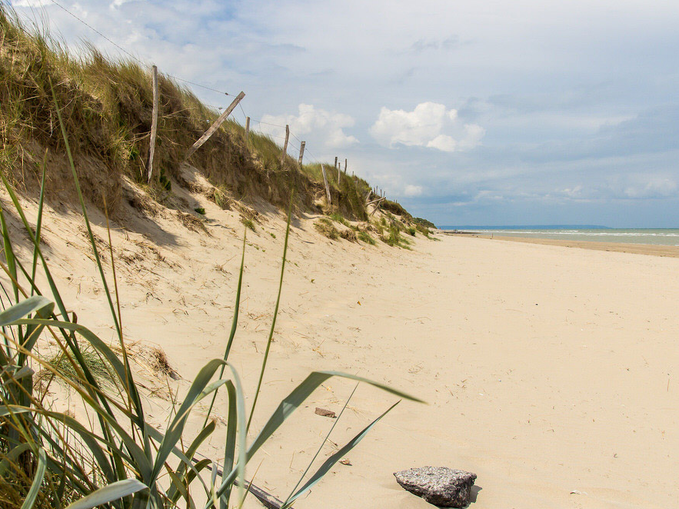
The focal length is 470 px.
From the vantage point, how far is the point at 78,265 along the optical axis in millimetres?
4030

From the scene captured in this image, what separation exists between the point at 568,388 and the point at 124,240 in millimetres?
4585

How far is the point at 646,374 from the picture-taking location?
420cm

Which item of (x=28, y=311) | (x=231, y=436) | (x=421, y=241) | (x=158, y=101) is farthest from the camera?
(x=421, y=241)

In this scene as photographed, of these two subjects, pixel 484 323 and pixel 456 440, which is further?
pixel 484 323

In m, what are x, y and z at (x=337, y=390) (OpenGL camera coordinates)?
(-0.02, -0.90, -3.14)

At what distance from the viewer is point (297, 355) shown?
3.70m

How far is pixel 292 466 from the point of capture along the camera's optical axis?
7.00 ft

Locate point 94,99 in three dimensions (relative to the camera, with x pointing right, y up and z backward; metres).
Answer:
(-3.37, 2.13, -6.20)

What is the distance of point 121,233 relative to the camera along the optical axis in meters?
5.37

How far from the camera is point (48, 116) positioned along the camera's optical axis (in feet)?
17.4

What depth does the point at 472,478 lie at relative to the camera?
7.13ft

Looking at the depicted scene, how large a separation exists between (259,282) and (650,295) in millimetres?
6671

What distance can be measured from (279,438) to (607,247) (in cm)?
2725

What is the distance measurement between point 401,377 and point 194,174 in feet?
23.3

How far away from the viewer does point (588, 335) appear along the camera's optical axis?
5.35m

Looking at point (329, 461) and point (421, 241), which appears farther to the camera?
point (421, 241)

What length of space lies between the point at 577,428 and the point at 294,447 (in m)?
1.86

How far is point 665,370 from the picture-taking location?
14.2 feet

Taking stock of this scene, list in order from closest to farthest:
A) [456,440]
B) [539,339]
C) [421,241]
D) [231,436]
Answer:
1. [231,436]
2. [456,440]
3. [539,339]
4. [421,241]

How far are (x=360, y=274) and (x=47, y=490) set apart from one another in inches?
310

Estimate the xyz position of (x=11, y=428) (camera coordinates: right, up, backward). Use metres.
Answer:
(-0.62, -0.33, -0.84)

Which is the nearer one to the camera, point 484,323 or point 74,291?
point 74,291
